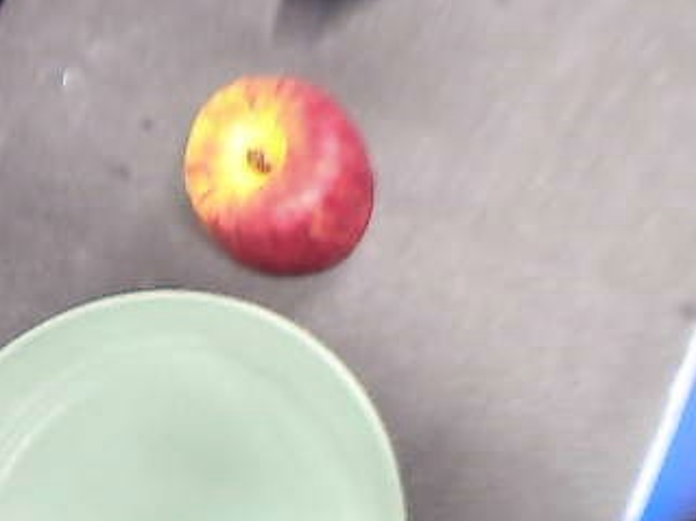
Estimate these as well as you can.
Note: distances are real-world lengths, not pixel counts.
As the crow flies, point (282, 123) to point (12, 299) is 15.6 cm.
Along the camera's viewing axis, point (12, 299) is 43.9 cm out.
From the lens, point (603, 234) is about 39.3 cm away.
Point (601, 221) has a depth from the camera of 39.5 cm.
